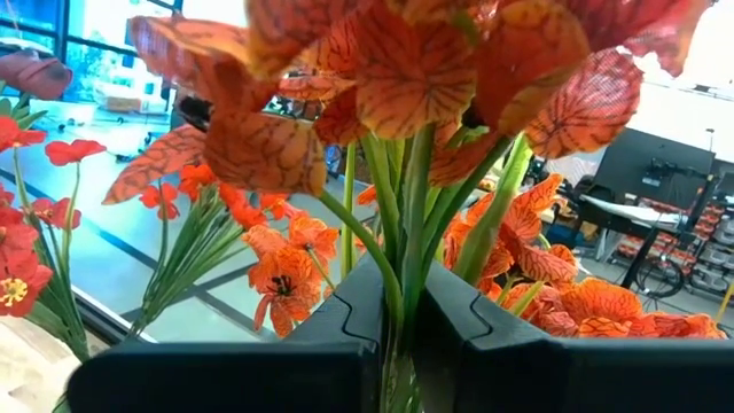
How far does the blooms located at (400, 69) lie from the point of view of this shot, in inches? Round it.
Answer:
3 in
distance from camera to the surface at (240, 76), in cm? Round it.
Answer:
7 cm
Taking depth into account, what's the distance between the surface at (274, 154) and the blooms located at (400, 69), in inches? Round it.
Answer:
1 in
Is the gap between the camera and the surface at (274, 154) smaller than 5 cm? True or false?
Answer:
false
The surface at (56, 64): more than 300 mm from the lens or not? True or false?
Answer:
true
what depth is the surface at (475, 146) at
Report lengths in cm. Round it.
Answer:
8 cm
